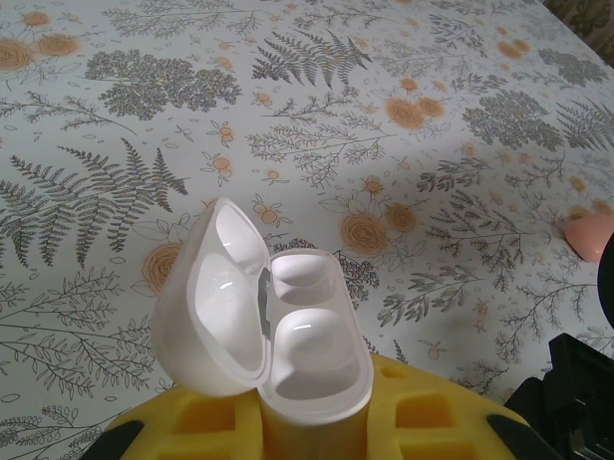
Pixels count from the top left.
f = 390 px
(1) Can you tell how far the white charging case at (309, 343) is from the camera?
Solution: Approx. 7.9 cm.
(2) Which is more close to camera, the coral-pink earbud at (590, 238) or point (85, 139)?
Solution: Point (85, 139).
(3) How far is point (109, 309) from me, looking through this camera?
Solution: Approx. 23.3 cm.
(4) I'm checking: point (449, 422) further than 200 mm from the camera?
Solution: No.
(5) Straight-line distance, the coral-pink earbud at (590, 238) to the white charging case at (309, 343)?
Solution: Approx. 39.0 cm.
